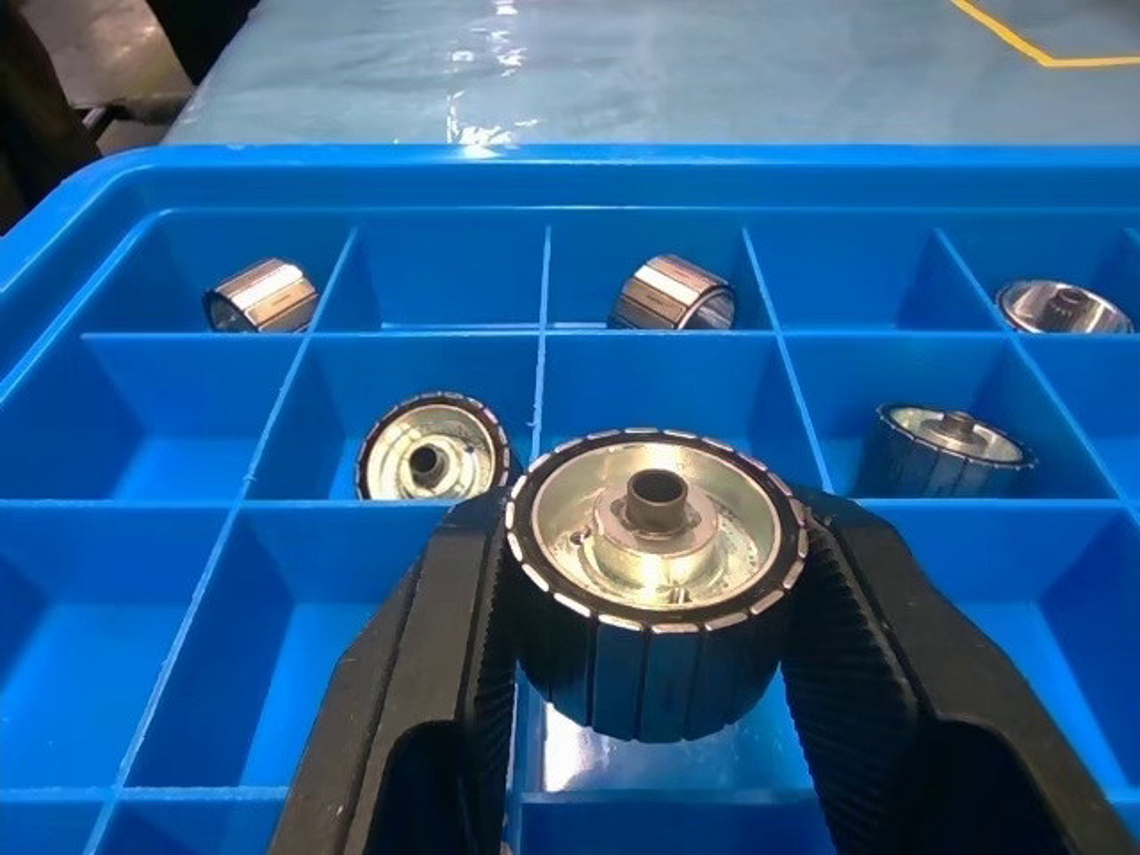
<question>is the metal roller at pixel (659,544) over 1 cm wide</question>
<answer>Yes</answer>
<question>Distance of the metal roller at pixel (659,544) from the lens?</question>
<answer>7.8 cm</answer>
